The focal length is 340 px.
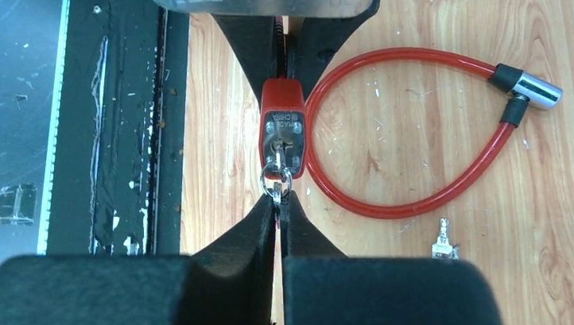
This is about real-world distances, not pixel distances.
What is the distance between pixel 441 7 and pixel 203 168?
31.0 cm

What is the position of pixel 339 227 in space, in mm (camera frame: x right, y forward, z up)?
(53, 344, -65)

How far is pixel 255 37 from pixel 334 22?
0.030 metres

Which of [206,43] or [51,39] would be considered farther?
[51,39]

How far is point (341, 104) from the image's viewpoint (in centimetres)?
35.9

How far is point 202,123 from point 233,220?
0.112m

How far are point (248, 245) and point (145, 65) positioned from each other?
14.78 inches

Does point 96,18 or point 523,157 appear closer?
point 523,157

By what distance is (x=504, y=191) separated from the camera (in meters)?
0.324

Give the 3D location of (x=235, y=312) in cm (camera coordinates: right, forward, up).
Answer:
(-0.8, 5.4, -2.4)

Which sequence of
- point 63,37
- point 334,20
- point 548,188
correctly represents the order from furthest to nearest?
point 63,37, point 548,188, point 334,20

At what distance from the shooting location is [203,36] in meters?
0.394

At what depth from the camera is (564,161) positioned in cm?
31.9

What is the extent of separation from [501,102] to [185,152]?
0.333 meters

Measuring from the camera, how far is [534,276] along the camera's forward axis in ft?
1.021

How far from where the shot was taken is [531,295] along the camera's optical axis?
0.310 meters

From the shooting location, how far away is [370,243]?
1.107 ft

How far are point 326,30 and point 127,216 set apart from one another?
33.6cm

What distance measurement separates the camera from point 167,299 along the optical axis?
1.31 inches

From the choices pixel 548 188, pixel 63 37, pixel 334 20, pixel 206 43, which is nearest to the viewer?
pixel 334 20

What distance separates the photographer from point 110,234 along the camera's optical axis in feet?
1.246

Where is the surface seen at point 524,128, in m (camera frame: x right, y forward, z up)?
(0.234, 0.328, 0.034)

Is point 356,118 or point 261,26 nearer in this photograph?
point 261,26
